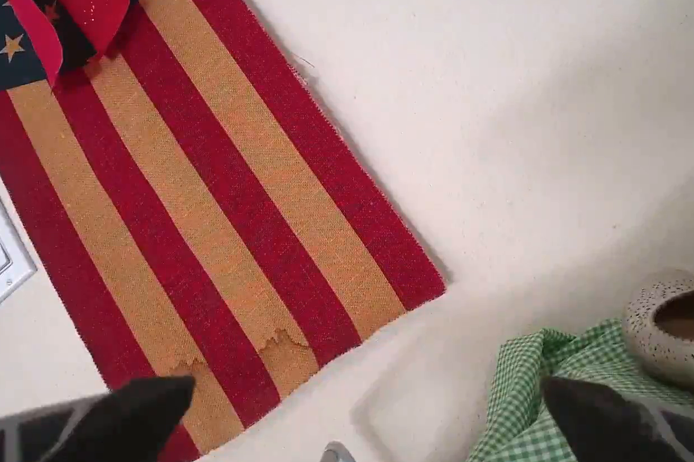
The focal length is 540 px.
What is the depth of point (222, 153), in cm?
55.4
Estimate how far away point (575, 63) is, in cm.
52.3
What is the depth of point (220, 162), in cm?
55.4
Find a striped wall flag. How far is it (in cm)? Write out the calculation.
Location: (215, 240)
Edge pixels: (30, 239), (284, 58)
Apparent size = √((284 − 30)² + (239 − 58)²) = 312 px
Physical size ≈ 33.6 cm
Depth = focal length × physical size / apparent size = 540 × 33.6 / 312 = 58.2 cm
